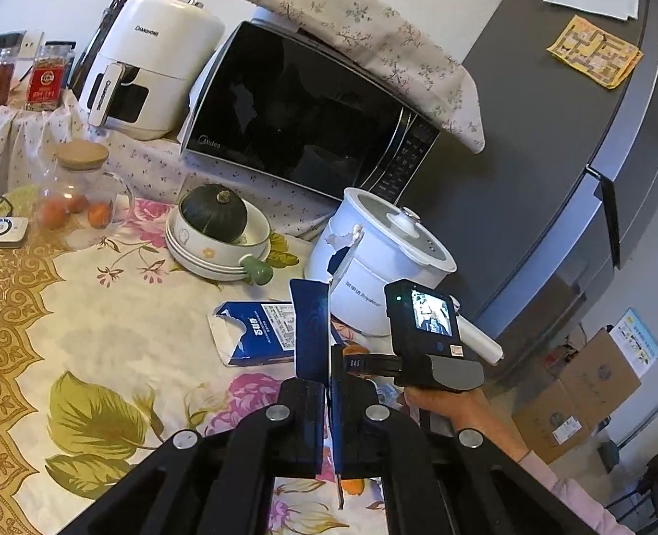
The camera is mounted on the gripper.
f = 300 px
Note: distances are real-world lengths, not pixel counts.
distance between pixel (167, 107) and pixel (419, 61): 482 mm
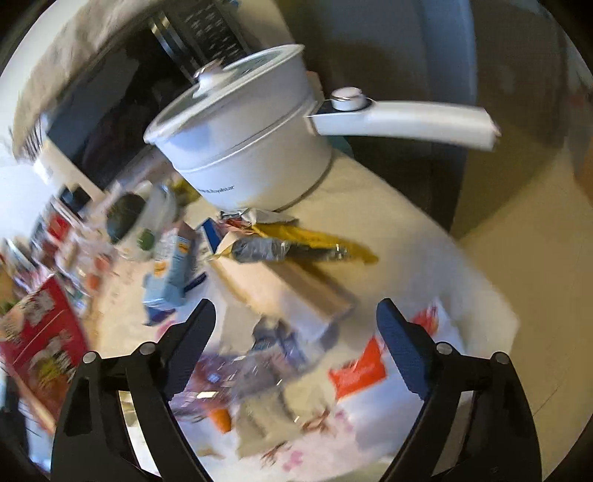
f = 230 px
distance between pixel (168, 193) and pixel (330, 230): 321 mm
